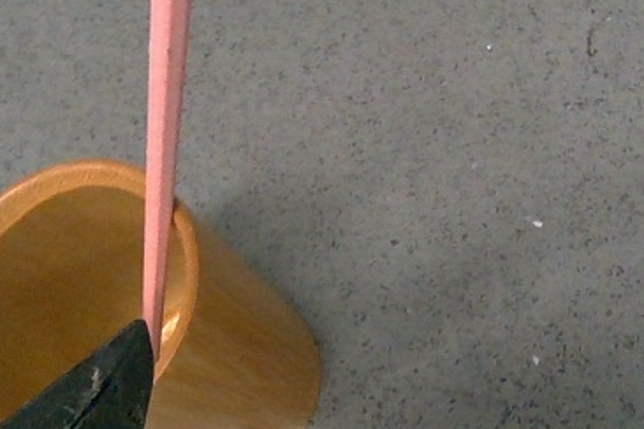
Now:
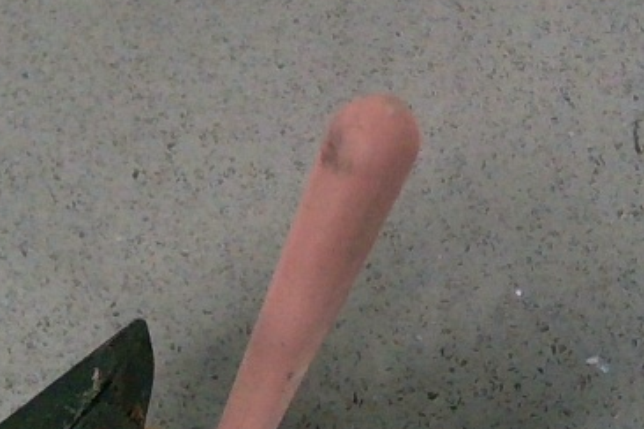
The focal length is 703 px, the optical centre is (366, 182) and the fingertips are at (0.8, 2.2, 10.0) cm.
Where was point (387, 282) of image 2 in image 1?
[367, 156]
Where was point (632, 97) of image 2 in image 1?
[590, 10]
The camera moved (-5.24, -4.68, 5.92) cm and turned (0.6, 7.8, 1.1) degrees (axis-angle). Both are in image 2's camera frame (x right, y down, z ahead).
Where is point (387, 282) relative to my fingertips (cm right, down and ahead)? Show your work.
Match in image 1: (367, 156)
Lens distortion: small
Corrected for the turn = (367, 156) rotated by (-0.6, -7.8, -1.1) degrees = (270, 164)
Disparity in y = 164 - 282 = -118 px
Pixels from centre = 164 - 182 = -18 px
Depth = (focal length * move down - pixels from centre * move ahead) / disparity = (703 * (-4.68) - (-18) * 5.92) / (-118) = (-3290.04 - (-106.56)) / (-118) = -3183.48 / (-118) = 27.0 cm
Right of the camera = (x - centre x) * depth / focal length = (387 - 366) * 27.0 / 703 = 0.8 cm
Down from the camera = (y - centre y) * depth / focal length = (282 - 182) * 27.0 / 703 = 3.8 cm
Offset = (right, down, depth) - fingertips = (0.8, 3.8, 27.0) - (0.8, 2.2, 10.0) = (0.0, 1.6, 17.0) cm
Would the fingertips close on that exact spot? no
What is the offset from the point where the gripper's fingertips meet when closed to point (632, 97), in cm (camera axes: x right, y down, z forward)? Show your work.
Match in image 1: (590, 10)
Lens distortion: small
Corrected for the turn = (590, 10) rotated by (-0.6, -7.8, -1.1) degrees = (485, 20)
Disparity in x = 485 - 632 = -147 px
Pixels from centre = 485 - 366 = 119 px
Depth = (focal length * move right - pixels from centre * move ahead) / disparity = (703 * (-5.24) - 119 * 5.92) / (-147) = (-3683.72 - 704.48) / (-147) = -4388.2 / (-147) = 29.9 cm
Right of the camera = (x - centre x) * depth / focal length = (632 - 366) * 29.9 / 703 = 11.3 cm
Down from the camera = (y - centre y) * depth / focal length = (97 - 182) * 29.9 / 703 = -3.6 cm
Offset = (right, down, depth) - fingertips = (11.3, -3.6, 29.9) - (0.8, 2.2, 10.0) = (10.5, -5.8, 19.9) cm
Would the fingertips close on that exact spot? no
